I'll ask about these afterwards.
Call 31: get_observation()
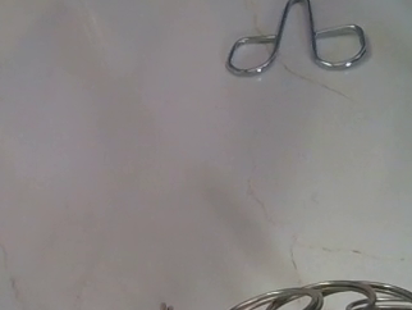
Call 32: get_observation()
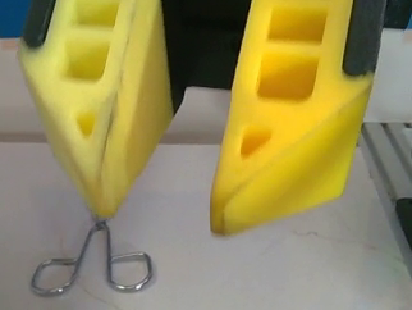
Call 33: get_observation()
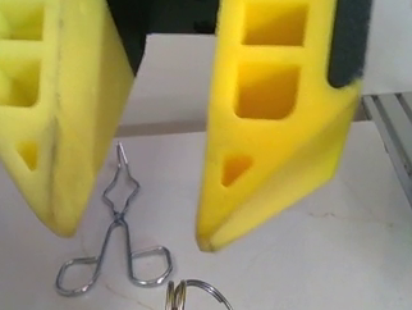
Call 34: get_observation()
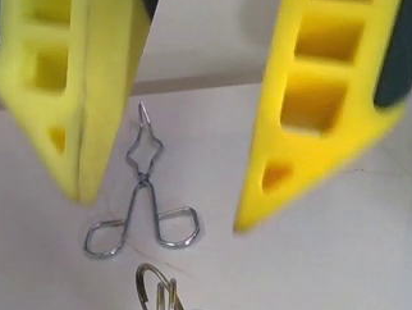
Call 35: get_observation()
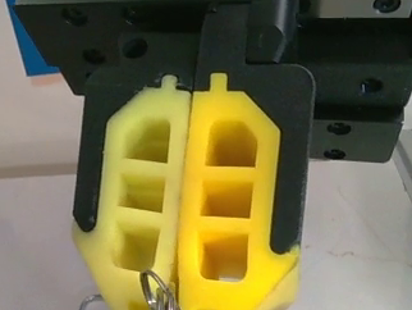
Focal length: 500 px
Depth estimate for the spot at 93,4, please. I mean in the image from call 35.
about 122 millimeters
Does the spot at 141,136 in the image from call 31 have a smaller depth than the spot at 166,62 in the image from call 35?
no
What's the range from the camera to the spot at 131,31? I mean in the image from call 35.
about 128 millimeters
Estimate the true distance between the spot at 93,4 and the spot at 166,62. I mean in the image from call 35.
about 24 millimeters
